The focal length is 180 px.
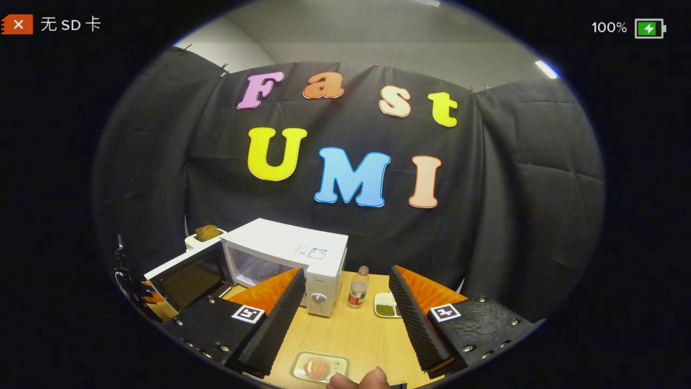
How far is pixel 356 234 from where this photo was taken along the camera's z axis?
0.855 metres

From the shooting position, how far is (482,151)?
74.1cm

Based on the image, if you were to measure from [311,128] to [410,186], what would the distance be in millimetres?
601

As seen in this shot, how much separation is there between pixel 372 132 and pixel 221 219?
1.031 metres

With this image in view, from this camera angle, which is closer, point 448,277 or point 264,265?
point 264,265

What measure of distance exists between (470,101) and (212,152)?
66.05 inches

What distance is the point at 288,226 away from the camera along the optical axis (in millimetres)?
673

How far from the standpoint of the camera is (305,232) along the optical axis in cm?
64.1

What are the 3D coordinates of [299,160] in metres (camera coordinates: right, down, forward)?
(-0.235, -0.212, 0.828)

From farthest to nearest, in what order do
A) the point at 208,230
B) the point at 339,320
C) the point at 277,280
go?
1. the point at 208,230
2. the point at 339,320
3. the point at 277,280

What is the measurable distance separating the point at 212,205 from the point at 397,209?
1.059 m

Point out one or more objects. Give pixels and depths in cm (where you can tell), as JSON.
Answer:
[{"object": "white microwave", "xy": [291, 251], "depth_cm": 47.2}, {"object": "little divided dish", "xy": [386, 304], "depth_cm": 51.2}, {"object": "counter", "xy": [346, 334]}, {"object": "food", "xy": [316, 368]}, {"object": "small bottle", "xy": [358, 287], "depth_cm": 48.1}]

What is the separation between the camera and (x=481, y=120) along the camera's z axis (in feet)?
2.399

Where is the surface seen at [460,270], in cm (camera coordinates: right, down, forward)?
(69.2, 49.6, 79.5)

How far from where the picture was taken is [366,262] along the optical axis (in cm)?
86.1

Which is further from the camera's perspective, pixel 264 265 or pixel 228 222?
pixel 228 222

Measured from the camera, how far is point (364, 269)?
1.601 feet

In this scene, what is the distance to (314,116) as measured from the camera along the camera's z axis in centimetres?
80.2
